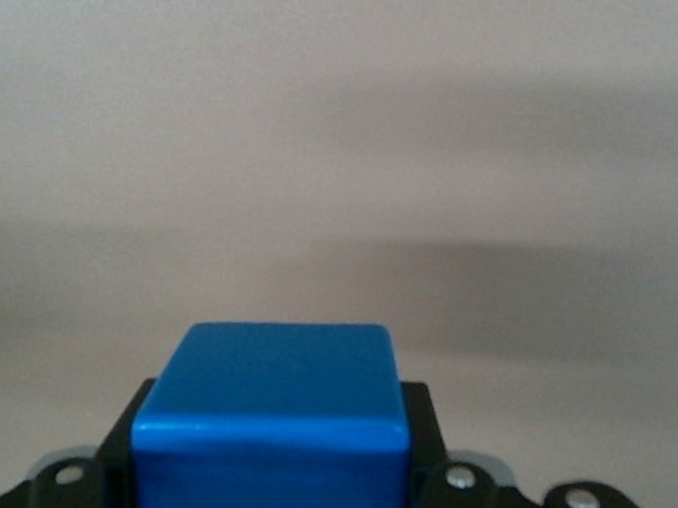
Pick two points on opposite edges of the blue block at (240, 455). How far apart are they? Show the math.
Actual span ~ 5.0 cm
Endpoints: (134, 455), (408, 455)
Apparent span = 408 - 134 = 274 px
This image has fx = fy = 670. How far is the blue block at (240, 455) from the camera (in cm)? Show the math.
Distance from the camera = focal length * actual span / apparent span = 670 * 5.0 / 274 = 12.2 cm
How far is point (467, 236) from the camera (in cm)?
29.6
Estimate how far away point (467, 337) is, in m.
0.31
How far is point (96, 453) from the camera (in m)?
0.12
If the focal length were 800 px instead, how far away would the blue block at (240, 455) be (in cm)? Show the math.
Distance from the camera = focal length * actual span / apparent span = 800 * 5.0 / 274 = 14.6 cm
